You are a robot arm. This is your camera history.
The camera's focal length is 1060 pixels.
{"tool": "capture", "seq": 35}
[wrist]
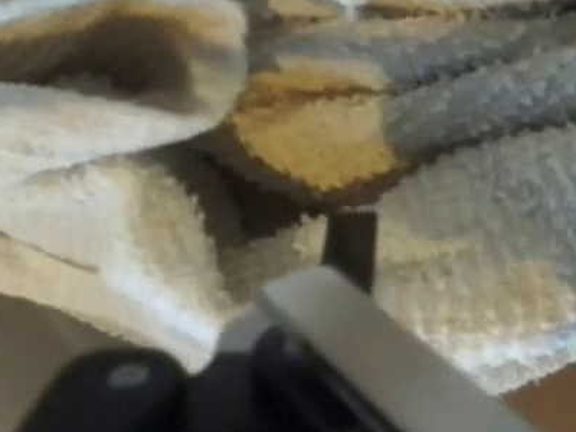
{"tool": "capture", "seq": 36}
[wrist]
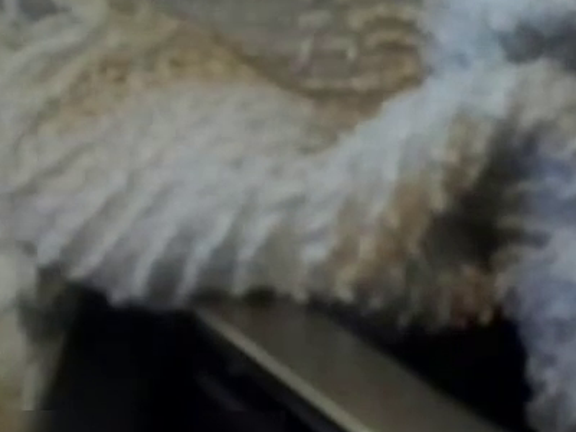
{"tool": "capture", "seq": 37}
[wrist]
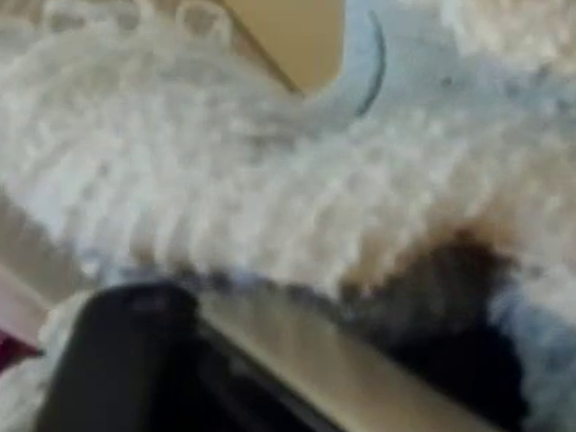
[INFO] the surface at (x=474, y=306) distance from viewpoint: 10.5cm.
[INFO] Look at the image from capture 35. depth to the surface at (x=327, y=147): 20.0cm.
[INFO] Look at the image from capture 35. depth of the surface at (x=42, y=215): 21.3cm.
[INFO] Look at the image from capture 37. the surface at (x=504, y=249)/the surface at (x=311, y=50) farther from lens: The surface at (x=311, y=50).
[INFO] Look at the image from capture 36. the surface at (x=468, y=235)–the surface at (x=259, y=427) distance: 2.7cm.
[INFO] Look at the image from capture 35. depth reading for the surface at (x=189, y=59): 19.7cm.
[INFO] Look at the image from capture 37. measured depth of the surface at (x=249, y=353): 10.1cm.
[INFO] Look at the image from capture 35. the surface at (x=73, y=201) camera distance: 20.3cm.
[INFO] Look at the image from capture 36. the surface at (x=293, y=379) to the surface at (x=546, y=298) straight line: 2.4cm.
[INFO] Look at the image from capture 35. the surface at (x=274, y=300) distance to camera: 12.3cm.
